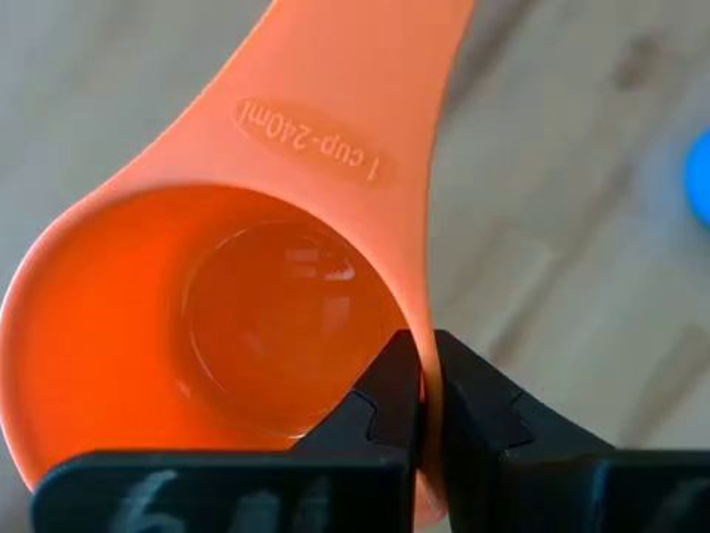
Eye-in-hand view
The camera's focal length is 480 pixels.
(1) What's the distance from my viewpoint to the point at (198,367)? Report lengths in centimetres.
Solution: 13.4 cm
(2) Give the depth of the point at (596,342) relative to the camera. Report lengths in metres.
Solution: 0.265 m
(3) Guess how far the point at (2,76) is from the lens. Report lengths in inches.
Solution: 8.7 in
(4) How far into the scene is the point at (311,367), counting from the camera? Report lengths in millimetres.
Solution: 135 mm
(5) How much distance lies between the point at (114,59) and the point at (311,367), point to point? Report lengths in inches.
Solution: 7.2 in
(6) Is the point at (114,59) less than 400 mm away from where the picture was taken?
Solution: Yep
